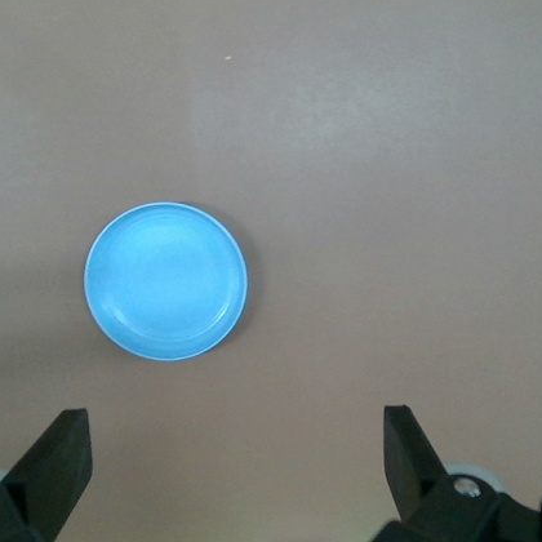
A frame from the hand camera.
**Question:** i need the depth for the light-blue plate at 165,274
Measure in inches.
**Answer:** About 24.7 in.

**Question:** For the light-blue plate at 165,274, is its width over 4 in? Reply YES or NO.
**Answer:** YES.

